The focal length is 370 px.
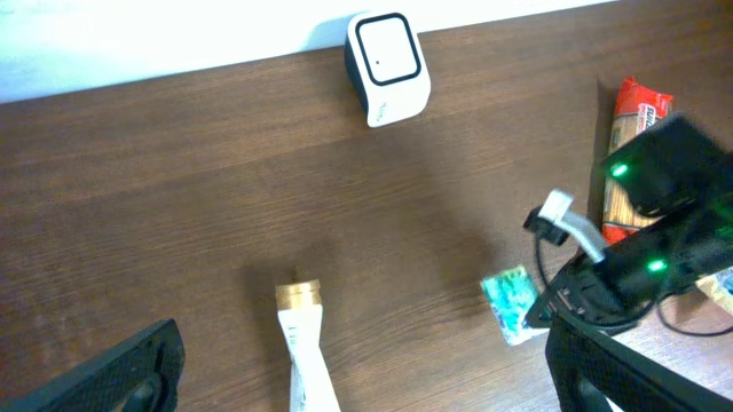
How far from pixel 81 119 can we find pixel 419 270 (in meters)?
0.47

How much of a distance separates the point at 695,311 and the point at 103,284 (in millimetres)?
764

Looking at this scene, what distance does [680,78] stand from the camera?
0.64 meters

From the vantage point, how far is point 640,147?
0.985ft

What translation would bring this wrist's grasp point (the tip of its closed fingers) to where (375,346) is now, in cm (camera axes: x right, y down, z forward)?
(0.9, 13.0, 34.1)

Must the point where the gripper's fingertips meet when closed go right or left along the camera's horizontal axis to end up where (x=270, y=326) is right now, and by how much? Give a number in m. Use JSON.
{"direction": "left", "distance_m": 0.111}

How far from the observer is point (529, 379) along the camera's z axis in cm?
45.3

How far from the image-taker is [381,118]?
504mm

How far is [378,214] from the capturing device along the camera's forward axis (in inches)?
19.08

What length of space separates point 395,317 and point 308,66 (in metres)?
0.36

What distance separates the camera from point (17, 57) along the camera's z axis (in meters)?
0.41

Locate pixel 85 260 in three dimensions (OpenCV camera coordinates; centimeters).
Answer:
(-32.0, 6.1, 41.6)

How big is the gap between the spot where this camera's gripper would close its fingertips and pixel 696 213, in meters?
0.32

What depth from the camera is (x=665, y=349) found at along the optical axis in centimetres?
49.2

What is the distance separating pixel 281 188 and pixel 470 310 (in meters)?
0.28

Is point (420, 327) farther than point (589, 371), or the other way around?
point (420, 327)

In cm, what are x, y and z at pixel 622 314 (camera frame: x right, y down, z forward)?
(22.6, 9.5, 32.7)

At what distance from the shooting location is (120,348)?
3.06 inches

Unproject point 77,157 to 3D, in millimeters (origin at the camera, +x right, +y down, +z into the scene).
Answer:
(-354, -60, 447)

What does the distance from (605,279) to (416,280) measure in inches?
8.06

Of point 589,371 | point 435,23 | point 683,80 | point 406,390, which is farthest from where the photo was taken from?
point 683,80

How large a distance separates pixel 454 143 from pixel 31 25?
504mm

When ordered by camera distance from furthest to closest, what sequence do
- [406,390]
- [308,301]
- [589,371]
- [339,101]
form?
[339,101] > [406,390] > [308,301] > [589,371]

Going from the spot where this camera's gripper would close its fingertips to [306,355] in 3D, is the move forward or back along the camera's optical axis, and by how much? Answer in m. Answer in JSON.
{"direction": "forward", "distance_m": 0.285}

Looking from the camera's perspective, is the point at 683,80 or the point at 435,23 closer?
the point at 435,23

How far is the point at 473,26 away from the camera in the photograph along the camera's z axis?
1.971ft

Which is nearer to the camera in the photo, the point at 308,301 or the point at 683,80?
the point at 308,301
